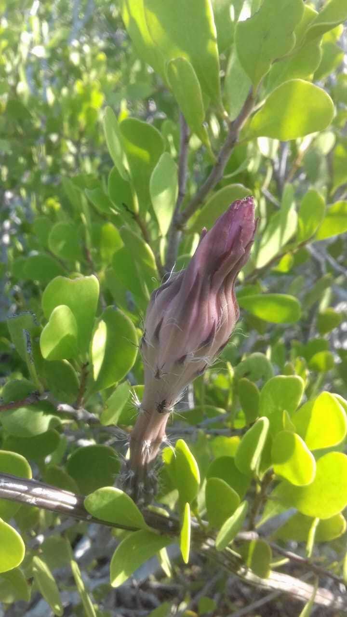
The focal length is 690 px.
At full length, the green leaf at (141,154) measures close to 2.8 cm.
